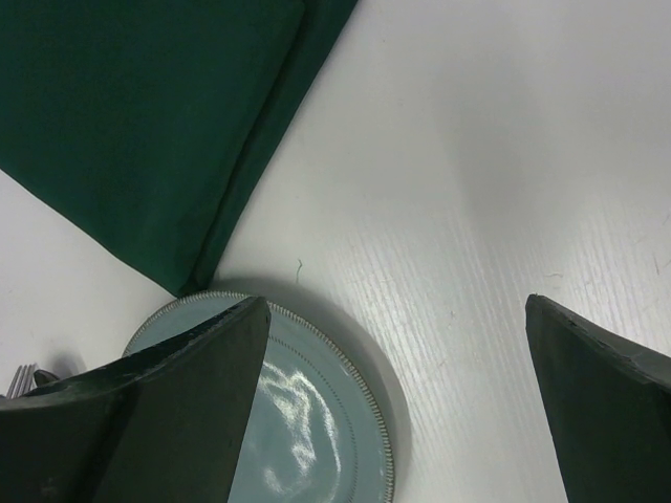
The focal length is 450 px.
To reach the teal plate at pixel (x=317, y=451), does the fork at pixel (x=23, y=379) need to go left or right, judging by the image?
Right.
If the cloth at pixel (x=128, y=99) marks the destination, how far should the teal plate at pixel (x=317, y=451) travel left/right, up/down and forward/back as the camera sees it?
0.122 m left, then 0.237 m up, then 0.012 m back.
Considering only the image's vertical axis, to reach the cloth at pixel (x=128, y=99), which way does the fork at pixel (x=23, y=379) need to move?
Up.
